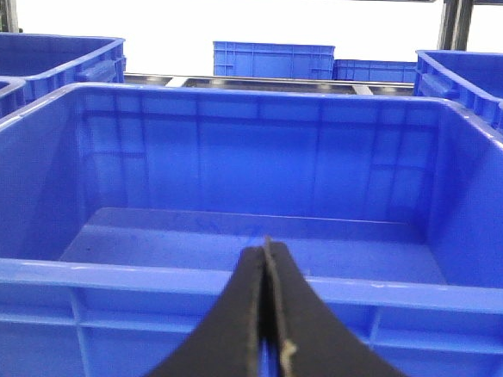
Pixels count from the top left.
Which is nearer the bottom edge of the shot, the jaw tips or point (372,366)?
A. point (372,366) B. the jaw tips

A

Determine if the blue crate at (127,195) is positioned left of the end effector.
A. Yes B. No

A

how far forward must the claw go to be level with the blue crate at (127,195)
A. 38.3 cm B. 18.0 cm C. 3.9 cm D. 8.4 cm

A

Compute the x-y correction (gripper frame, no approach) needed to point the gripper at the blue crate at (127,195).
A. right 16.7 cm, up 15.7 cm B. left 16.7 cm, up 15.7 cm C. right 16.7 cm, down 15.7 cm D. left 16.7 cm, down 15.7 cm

D

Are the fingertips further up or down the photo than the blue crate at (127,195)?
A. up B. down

B

